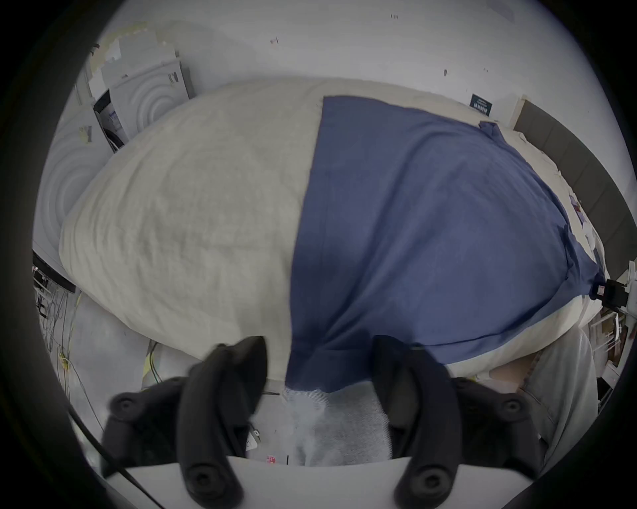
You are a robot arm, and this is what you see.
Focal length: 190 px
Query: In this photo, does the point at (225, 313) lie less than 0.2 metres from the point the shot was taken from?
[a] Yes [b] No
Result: [a]
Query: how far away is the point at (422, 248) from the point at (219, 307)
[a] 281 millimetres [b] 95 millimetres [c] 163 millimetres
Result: [c]
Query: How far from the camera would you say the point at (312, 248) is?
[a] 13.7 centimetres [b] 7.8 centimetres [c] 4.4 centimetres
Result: [a]
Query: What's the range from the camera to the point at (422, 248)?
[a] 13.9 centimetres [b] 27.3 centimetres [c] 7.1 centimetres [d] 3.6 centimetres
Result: [a]
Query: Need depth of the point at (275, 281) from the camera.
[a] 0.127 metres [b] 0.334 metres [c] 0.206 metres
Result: [a]
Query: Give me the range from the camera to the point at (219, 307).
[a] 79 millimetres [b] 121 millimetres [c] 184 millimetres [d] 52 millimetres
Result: [b]
